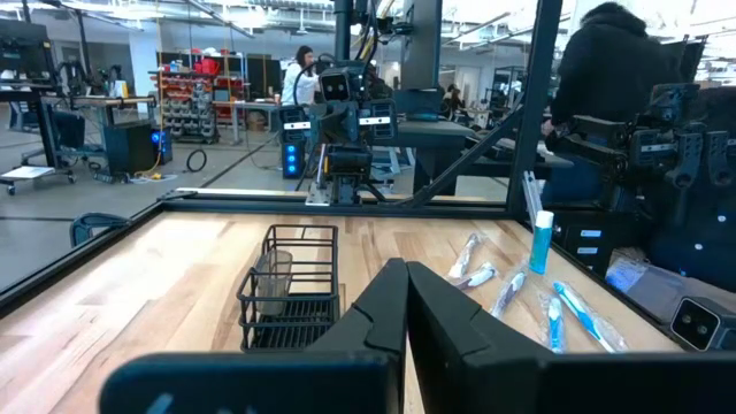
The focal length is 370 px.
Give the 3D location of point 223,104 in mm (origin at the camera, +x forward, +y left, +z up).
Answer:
(4146, 1650, 1191)

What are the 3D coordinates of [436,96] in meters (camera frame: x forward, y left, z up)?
(1.349, -0.237, 0.416)

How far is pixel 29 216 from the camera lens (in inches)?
97.99

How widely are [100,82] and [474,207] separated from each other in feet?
13.35

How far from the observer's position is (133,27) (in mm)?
3914

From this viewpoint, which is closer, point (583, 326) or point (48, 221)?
point (583, 326)

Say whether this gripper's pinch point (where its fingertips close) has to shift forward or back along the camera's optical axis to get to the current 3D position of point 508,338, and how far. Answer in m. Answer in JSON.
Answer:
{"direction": "back", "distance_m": 0.047}

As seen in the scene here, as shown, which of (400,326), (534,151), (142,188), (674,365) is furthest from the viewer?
(142,188)

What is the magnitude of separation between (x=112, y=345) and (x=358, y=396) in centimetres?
41.7

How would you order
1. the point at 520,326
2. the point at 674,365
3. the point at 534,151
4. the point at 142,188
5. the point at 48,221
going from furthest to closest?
the point at 142,188, the point at 48,221, the point at 534,151, the point at 520,326, the point at 674,365

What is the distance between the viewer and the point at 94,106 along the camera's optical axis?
3.22 meters

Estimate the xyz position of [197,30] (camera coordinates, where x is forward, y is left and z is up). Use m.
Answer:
(4.012, 1.892, 1.959)

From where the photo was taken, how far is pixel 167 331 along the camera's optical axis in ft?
1.25

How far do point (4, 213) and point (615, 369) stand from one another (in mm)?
3518

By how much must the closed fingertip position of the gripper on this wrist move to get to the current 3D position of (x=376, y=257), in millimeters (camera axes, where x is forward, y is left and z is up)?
(478, 1, -54)

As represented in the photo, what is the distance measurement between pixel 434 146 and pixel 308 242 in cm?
67.8

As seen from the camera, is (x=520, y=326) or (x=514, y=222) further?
(x=514, y=222)

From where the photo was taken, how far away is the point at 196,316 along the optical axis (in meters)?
0.41

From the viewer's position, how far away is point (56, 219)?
2.48 metres

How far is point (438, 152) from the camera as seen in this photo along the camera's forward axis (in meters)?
1.18

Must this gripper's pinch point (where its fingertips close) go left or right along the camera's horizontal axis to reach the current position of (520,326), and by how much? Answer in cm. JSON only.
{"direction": "right", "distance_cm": 16.4}

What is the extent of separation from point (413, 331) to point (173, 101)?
187.15 inches

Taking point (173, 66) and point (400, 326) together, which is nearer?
point (400, 326)

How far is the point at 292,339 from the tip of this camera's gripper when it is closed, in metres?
0.29

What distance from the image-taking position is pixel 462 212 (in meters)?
0.79

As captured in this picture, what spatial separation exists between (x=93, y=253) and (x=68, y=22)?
181.09 inches

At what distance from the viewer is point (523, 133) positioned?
29.81 inches
